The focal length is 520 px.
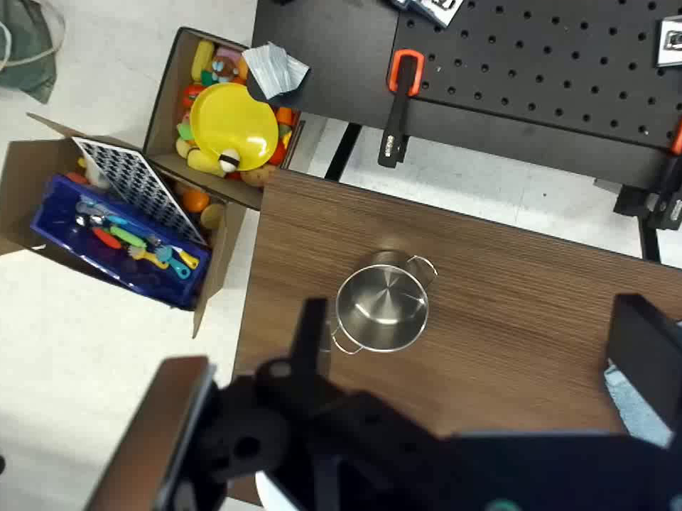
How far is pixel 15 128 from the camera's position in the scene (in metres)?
1.538

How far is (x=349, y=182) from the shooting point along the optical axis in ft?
4.170

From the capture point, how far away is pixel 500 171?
1182mm

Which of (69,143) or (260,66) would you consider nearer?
(260,66)

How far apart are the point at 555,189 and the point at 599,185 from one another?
0.303 ft

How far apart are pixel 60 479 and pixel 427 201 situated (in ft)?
5.233

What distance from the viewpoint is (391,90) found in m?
0.509

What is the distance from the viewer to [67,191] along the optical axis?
50.63 inches

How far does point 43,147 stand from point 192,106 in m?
0.367

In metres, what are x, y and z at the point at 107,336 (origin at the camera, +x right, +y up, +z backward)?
(-0.707, -0.247, -1.657)

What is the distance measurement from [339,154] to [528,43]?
69.4 centimetres

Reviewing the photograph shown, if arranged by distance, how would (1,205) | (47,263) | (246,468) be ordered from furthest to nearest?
(47,263)
(1,205)
(246,468)

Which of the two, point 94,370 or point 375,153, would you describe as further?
point 94,370

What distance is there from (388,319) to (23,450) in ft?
5.885

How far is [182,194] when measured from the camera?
128.6 centimetres

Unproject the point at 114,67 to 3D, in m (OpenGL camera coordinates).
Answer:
(-0.578, 0.482, -1.395)

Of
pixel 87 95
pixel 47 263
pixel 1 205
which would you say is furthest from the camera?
pixel 47 263

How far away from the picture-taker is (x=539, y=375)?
1.912 feet

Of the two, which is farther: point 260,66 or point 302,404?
point 260,66

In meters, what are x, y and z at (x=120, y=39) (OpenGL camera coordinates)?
(-0.551, 0.545, -1.369)

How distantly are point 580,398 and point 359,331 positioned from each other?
0.268 meters

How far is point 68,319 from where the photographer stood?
1672mm

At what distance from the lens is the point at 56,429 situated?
1.806 m
